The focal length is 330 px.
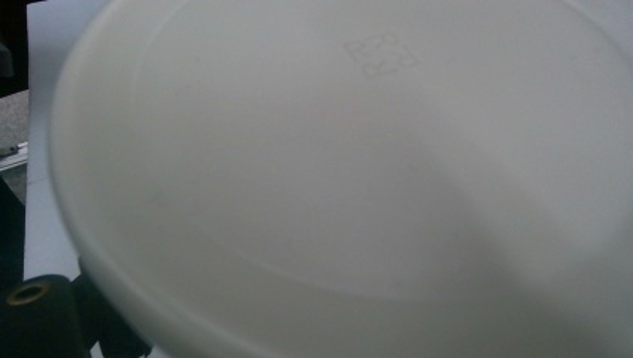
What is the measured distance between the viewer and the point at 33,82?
10.80 inches

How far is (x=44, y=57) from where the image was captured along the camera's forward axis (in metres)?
0.292

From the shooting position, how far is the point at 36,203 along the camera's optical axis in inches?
8.18

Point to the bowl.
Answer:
(336, 172)

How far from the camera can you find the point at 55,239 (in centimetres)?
19.5

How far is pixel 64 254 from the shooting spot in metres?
0.190

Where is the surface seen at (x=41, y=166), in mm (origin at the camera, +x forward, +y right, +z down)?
(225, -192, -9)

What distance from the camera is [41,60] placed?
0.290 m

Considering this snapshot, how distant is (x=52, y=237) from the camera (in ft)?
0.641

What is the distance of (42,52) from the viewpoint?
0.295 metres

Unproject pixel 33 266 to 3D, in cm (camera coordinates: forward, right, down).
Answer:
(18.5, -16.2, 5.0)
